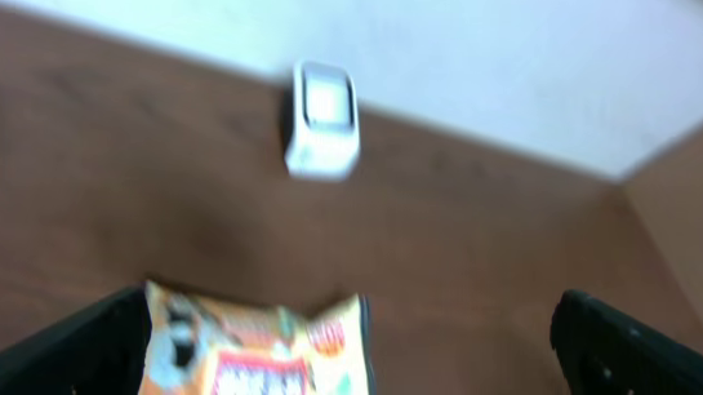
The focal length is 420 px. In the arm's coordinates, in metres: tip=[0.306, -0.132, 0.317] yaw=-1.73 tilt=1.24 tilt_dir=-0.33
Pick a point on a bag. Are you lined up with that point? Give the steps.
Bag: at (257, 344)
Spot straight below the gripper: below the picture
Gap right in the picture ~ 0.063 m
Gap up in the picture ~ 0.093 m
Picture right, in the arm's axes = (cos(yaw), sin(yaw)) = (cos(-1.73), sin(-1.73)) = (-0.159, -0.987)
Picture up, in the arm's axes = (-sin(yaw), cos(yaw)) = (0.987, -0.159)
Move = gap right * picture right + gap up * picture up = 0.063 * (-0.159, -0.987) + 0.093 * (0.987, -0.159) = (0.082, -0.077) m
New position = tip + move = (0.306, -0.132) + (0.082, -0.077) = (0.388, -0.209) m
Distance to move = sqrt(0.082**2 + (-0.077)**2) = 0.112 m
Lined up (within 0.02 m)? 0.112 >= 0.02, so no
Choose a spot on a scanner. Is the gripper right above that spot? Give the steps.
Scanner: at (323, 118)
Spot straight below the gripper: below the picture
Gap right in the picture ~ 0.088 m
Gap up in the picture ~ 0.354 m
Picture right, in the arm's axes = (cos(yaw), sin(yaw)) = (cos(-1.73), sin(-1.73)) = (-0.159, -0.987)
Picture up, in the arm's axes = (-sin(yaw), cos(yaw)) = (0.987, -0.159)
Move = gap right * picture right + gap up * picture up = 0.088 * (-0.159, -0.987) + 0.354 * (0.987, -0.159) = (0.335, -0.143) m
New position = tip + move = (0.306, -0.132) + (0.335, -0.143) = (0.641, -0.275) m
Distance to move = sqrt(0.335**2 + (-0.143)**2) = 0.364 m
Lined up (within 0.02 m)? 0.364 >= 0.02, so no
